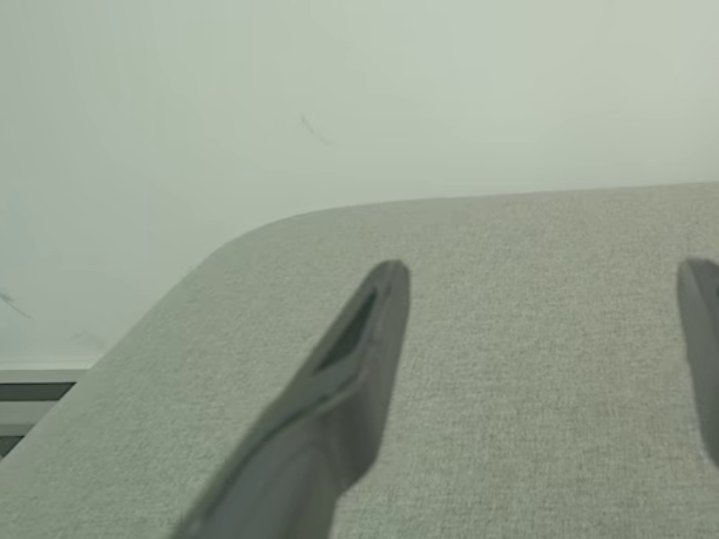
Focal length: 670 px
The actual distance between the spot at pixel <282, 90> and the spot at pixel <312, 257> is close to 297 mm.
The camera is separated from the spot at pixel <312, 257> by 520 mm.
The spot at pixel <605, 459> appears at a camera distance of 267 mm.
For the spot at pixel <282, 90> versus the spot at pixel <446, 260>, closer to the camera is the spot at pixel <446, 260>.
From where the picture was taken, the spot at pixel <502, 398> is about 316 mm away.
